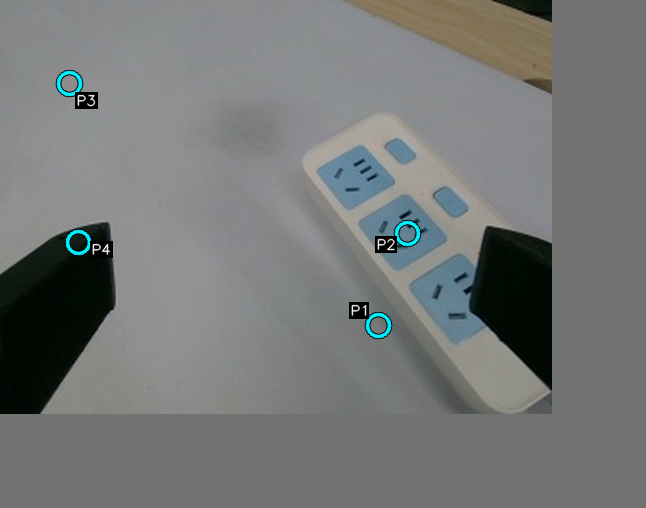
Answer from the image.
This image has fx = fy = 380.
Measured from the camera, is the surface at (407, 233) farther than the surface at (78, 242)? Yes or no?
yes
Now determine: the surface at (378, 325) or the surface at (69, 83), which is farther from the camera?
surface at (69, 83)
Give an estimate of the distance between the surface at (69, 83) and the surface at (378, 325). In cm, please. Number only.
33.2
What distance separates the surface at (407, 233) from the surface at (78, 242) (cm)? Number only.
16.9
